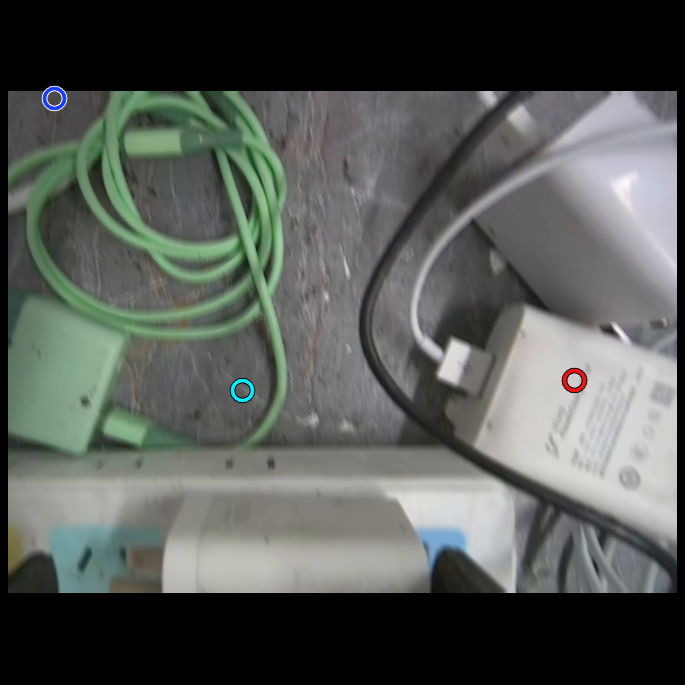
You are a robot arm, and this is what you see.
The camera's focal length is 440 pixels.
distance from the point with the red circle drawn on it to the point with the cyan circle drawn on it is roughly 10.2 centimetres
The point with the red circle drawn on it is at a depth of 14.2 centimetres.
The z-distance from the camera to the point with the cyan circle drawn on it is 15.6 centimetres.
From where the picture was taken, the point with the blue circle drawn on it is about 14.7 centimetres away.
